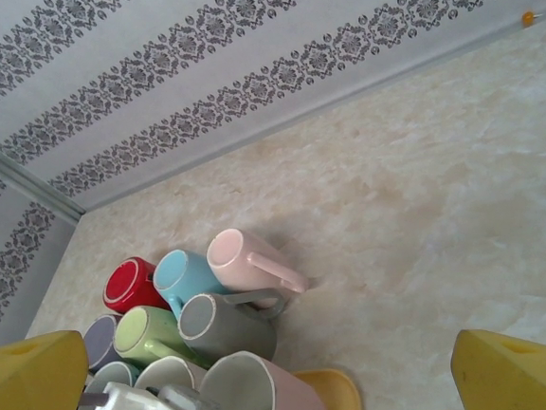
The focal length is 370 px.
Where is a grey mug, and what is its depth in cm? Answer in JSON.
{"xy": [220, 326], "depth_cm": 38.2}
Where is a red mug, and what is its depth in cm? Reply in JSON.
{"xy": [129, 288], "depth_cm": 51.5}
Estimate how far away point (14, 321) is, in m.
0.814
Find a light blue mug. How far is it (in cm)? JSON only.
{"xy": [184, 275], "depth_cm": 44.5}
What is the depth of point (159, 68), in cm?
66.3
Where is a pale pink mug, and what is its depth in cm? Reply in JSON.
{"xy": [245, 263], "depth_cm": 41.8}
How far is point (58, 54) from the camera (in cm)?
65.5
